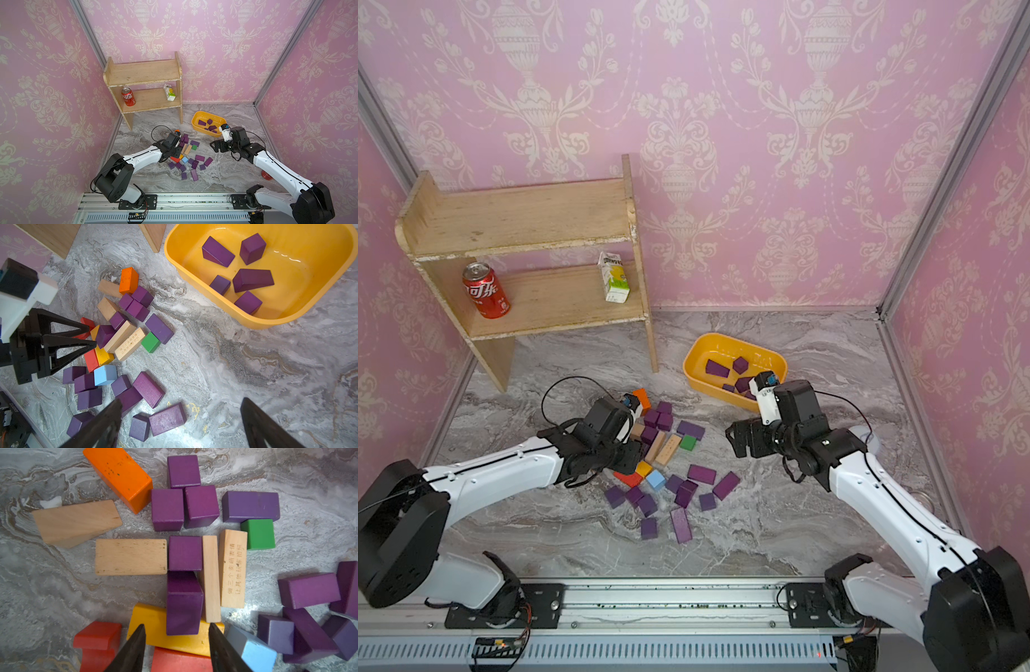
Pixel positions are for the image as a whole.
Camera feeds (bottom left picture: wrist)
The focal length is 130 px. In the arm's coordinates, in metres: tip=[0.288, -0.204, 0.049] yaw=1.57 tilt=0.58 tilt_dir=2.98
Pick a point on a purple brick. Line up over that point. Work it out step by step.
Purple brick: at (184, 602)
Where the gripper would land: (176, 623)
Gap right in the image ≈ 0.005 m
Gap up in the image ≈ 0.017 m
Image right, in the arm's axes = (cos(yaw), sin(yaw)) = (cos(1.57), sin(1.57)) = (0.001, 1.000)
Image up, in the arm's axes = (-sin(yaw), cos(yaw)) = (-1.000, 0.001)
Move = gap right * image right + gap up * image up = 0.005 * (0.001, 1.000) + 0.017 * (-1.000, 0.001) = (-0.017, 0.005) m
New position = tip + move = (0.288, -0.204) + (-0.017, 0.005) = (0.271, -0.199) m
Length of the move = sqrt((-0.017)^2 + 0.005^2) = 0.018 m
Lined up before moving (within 0.02 m)? 0.018 < 0.02, so yes
